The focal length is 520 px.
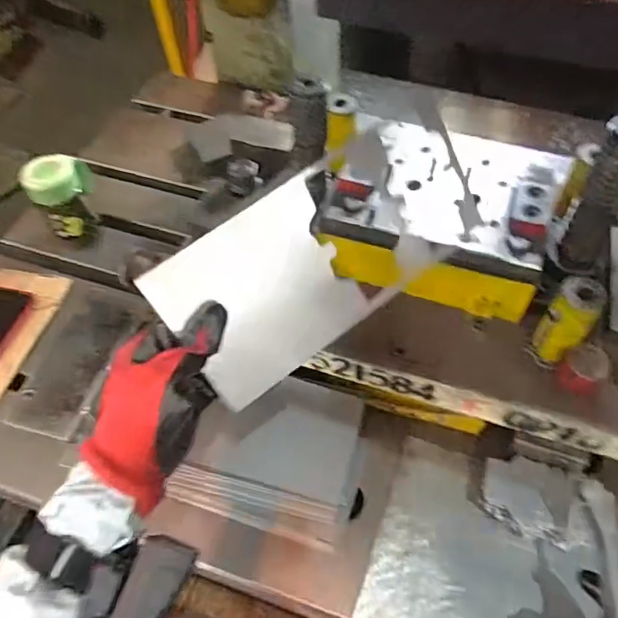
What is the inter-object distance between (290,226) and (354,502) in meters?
0.354

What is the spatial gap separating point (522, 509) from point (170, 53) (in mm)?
1213

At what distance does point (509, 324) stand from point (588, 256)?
0.112 meters

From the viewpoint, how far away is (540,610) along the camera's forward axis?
516mm

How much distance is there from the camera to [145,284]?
0.348m

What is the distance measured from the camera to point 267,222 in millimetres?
371

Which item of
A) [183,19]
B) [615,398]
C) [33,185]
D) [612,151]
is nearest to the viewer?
[612,151]

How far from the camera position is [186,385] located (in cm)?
33.8

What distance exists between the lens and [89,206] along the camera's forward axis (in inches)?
32.28

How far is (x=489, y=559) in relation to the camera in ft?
1.760

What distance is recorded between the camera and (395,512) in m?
0.568

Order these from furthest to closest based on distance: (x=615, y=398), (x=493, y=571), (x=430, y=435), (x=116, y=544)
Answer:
1. (x=430, y=435)
2. (x=493, y=571)
3. (x=615, y=398)
4. (x=116, y=544)

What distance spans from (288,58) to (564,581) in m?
0.925

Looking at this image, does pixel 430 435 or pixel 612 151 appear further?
pixel 430 435

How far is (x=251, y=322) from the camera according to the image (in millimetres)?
383

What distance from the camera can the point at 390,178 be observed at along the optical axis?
57.2cm

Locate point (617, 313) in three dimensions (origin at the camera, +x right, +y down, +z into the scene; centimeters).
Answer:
(32.6, 0.5, 53.0)

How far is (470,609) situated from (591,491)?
0.176 m

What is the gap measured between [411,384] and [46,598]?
35.5 centimetres

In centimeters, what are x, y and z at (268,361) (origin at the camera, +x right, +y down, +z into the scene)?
(-3.0, 3.9, 39.2)

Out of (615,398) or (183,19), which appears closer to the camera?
(615,398)

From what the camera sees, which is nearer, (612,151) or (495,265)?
(612,151)

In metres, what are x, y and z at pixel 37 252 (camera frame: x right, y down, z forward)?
(-0.412, -0.085, 0.830)
